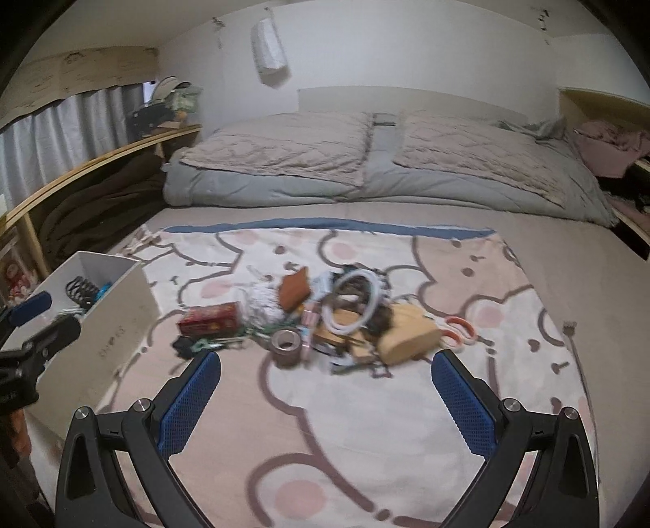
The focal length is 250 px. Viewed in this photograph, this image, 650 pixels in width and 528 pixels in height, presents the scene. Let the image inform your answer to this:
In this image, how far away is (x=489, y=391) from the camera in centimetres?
6.9

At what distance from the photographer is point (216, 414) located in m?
0.229

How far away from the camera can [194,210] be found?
0.800m

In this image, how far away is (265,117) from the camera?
0.920 meters

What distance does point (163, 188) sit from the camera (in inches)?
30.42

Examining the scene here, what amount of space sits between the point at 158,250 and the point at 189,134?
2.937 feet

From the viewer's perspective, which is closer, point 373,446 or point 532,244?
point 373,446

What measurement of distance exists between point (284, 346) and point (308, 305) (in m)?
0.064

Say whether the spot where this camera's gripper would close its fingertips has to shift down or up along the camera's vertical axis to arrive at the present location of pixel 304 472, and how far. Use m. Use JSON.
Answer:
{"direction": "down", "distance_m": 0.141}

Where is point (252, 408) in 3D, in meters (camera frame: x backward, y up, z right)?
(-0.238, -0.140, -0.081)

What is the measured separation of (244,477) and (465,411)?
0.213 meters

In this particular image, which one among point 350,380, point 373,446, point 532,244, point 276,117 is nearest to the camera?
point 373,446

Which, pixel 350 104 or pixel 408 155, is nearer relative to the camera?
pixel 408 155

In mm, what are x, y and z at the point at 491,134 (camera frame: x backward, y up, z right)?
(-683, 554, 625)

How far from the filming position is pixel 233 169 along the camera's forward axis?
0.767 m

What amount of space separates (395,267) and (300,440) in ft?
1.077

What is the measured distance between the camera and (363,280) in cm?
29.7

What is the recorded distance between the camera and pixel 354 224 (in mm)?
544

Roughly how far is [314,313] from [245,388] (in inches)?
5.12

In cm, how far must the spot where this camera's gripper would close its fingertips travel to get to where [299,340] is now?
16.6

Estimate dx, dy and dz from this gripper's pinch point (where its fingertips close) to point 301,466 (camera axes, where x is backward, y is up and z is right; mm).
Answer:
(-56, -137, -25)

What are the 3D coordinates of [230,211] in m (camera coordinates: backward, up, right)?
(-0.782, 0.230, -0.326)

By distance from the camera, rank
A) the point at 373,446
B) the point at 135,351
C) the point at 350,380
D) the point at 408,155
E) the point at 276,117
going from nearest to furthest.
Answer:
1. the point at 373,446
2. the point at 350,380
3. the point at 135,351
4. the point at 408,155
5. the point at 276,117

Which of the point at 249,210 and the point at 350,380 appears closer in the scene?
the point at 350,380

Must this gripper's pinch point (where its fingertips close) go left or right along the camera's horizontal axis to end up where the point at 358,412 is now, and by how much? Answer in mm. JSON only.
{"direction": "right", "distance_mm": 31}

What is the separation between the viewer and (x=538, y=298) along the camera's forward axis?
1.002 ft

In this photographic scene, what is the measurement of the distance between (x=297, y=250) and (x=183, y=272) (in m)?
0.252
